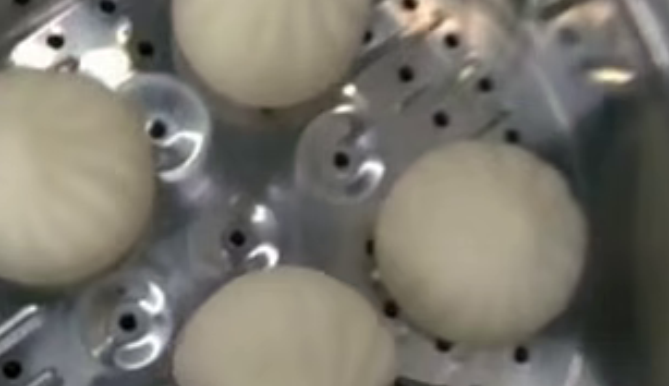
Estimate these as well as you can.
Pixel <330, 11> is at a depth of 9.7 in.
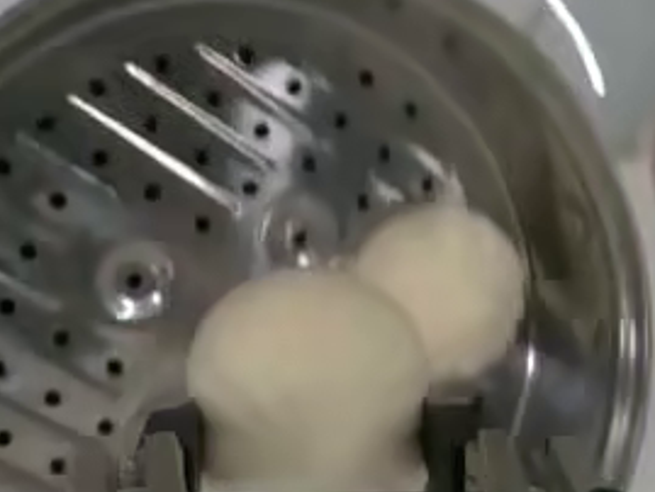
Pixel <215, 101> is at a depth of 12.9 in.
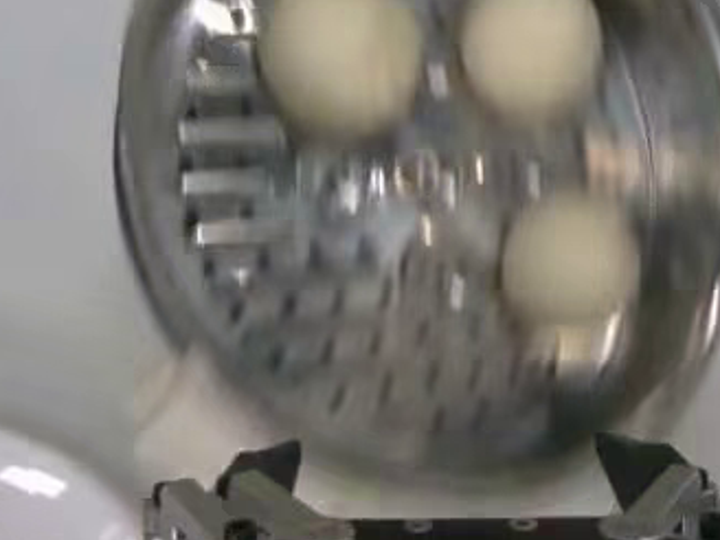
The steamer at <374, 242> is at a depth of 14.1 in.
